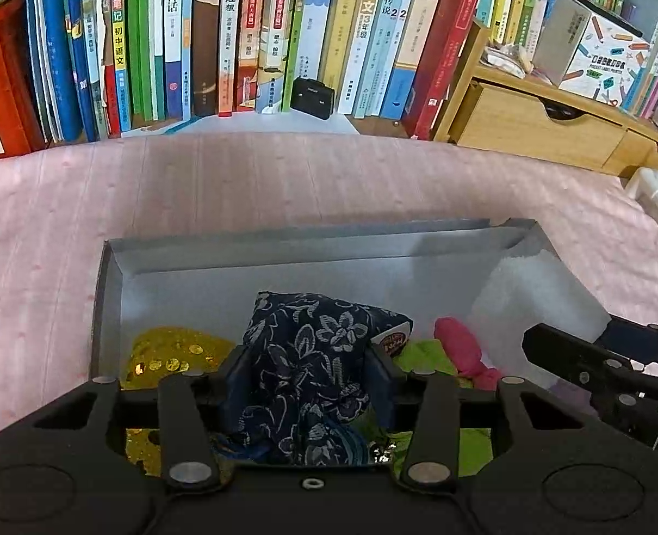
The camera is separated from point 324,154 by 33.2 centimetres.
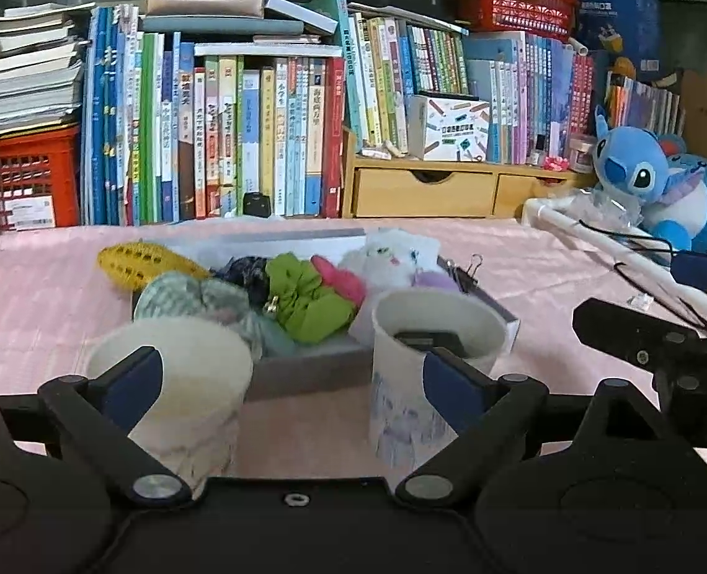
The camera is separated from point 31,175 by 47.1 centimetres.
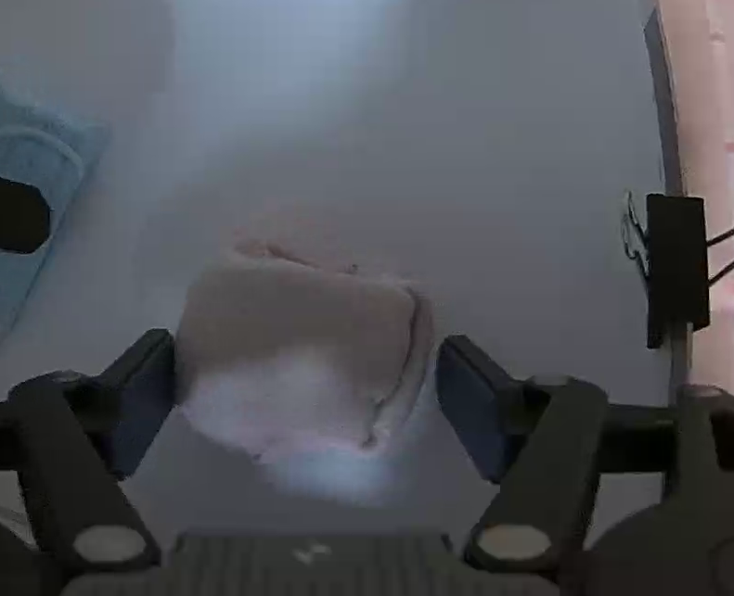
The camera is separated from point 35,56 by 23.2 centimetres.
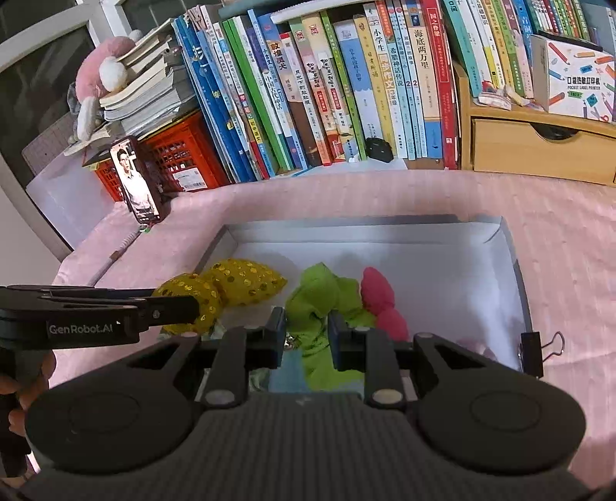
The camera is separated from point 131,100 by 36.3 centimetres.
